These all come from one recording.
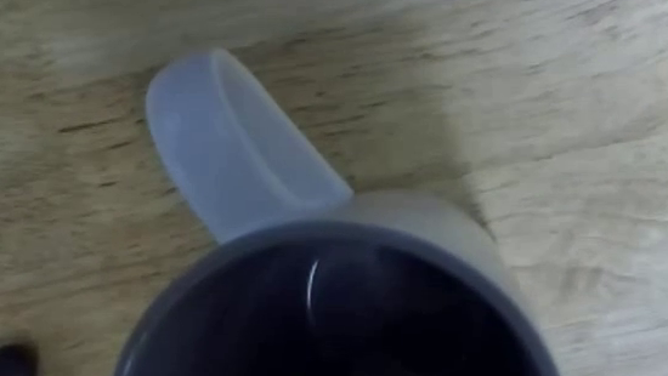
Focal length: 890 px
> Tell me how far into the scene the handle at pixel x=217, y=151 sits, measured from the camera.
Around 17.5 centimetres
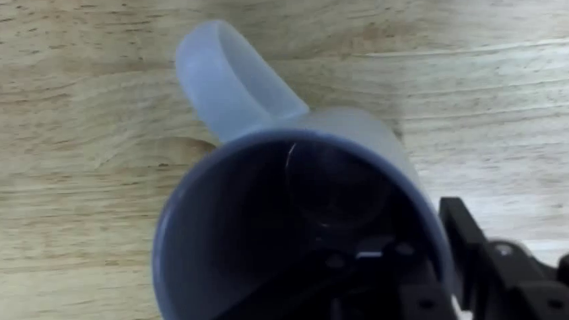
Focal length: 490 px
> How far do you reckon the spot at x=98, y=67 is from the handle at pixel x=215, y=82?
Around 14.2 centimetres
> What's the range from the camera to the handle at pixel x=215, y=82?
Around 15.4 centimetres
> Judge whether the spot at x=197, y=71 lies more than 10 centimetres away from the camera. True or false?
True
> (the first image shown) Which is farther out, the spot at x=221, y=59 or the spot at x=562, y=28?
The spot at x=562, y=28
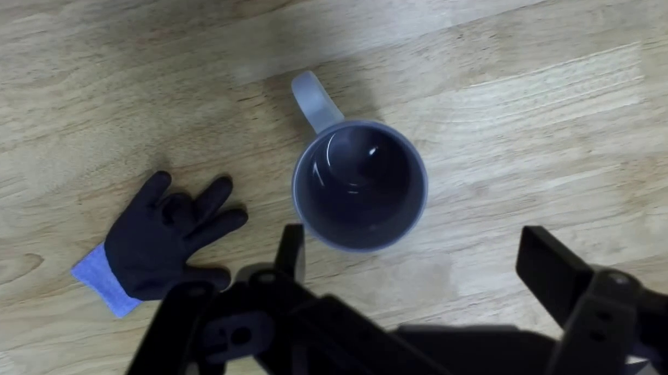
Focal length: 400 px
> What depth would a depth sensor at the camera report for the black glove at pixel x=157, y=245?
Around 38.4 centimetres
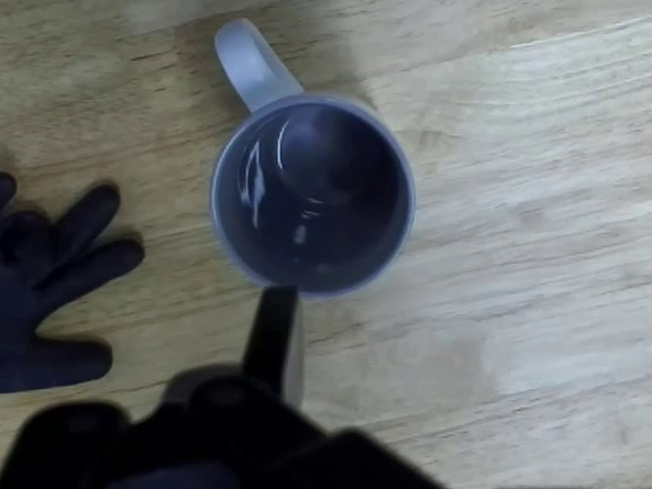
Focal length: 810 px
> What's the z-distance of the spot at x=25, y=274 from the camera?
Around 46.1 centimetres
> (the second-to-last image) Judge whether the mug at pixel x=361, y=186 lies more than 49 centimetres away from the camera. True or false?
False
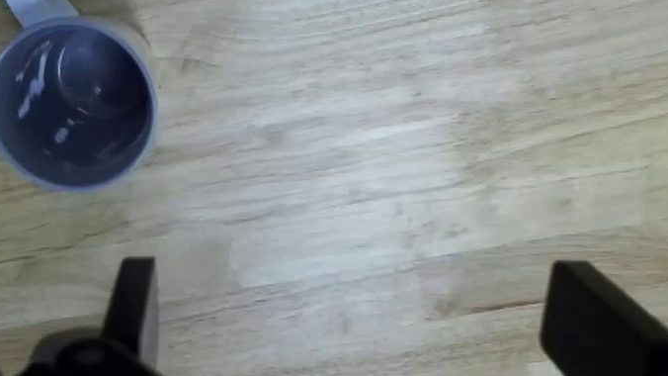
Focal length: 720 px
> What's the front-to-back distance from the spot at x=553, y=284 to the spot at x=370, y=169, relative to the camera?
Around 34.3 centimetres
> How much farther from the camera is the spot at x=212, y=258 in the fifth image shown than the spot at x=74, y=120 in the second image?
22.9 centimetres
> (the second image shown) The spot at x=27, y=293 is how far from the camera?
Around 31.5 centimetres
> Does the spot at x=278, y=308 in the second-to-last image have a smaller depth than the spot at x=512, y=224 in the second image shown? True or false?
True
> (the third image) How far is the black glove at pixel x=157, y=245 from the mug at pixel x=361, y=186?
Around 20.3 centimetres
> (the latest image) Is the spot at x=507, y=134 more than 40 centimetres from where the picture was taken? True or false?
True
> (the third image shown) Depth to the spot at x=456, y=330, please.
Around 9.8 centimetres
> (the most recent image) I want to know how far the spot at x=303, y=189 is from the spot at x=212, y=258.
Around 8.1 centimetres
